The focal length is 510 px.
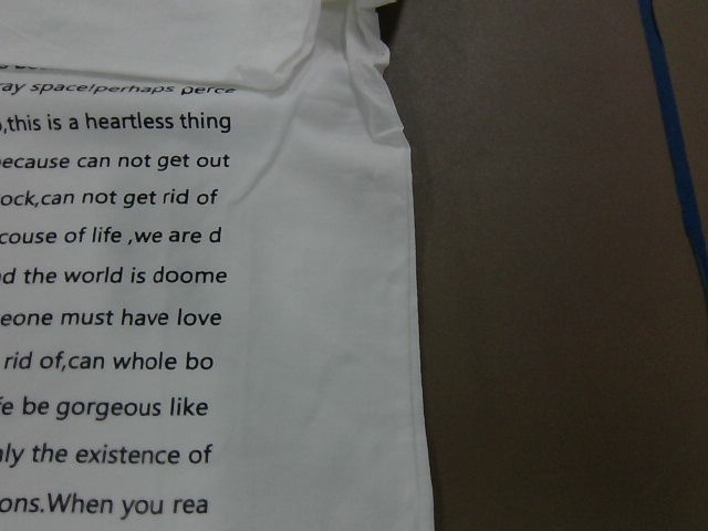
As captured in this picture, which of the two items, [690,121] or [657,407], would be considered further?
[690,121]

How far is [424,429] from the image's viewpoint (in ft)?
0.815

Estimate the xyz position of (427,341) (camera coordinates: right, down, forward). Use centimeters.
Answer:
(3.7, 4.0, 26.2)

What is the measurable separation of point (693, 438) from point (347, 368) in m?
0.172

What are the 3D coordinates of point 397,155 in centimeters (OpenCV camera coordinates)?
(2.3, -6.0, 28.3)

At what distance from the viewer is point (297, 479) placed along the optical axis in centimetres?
24.3

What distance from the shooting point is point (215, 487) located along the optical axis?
9.53 inches

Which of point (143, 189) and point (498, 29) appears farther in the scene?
point (498, 29)

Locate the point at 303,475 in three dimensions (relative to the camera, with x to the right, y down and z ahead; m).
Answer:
(-0.025, 0.100, 0.243)

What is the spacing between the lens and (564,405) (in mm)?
253

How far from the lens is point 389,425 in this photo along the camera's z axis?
24.8cm

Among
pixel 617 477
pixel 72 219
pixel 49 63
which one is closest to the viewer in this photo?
pixel 617 477

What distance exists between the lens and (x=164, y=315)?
263 mm

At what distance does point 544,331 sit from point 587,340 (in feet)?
0.073

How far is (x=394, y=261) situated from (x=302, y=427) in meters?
0.096

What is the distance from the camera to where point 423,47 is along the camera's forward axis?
12.21 inches

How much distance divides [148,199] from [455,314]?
17.7 centimetres

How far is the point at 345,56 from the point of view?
12.00 inches

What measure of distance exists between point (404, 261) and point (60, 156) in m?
0.203

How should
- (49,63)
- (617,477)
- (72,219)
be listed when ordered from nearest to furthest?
(617,477), (72,219), (49,63)

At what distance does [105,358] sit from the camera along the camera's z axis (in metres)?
0.258

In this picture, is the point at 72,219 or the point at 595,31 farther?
the point at 595,31

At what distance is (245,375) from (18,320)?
12.1 centimetres
